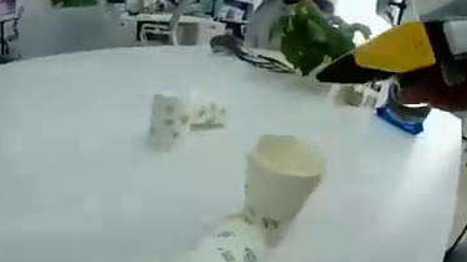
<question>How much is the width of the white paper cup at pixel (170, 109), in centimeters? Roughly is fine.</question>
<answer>Approximately 6 centimeters</answer>
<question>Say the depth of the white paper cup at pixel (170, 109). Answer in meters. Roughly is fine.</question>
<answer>Approximately 0.36 meters</answer>
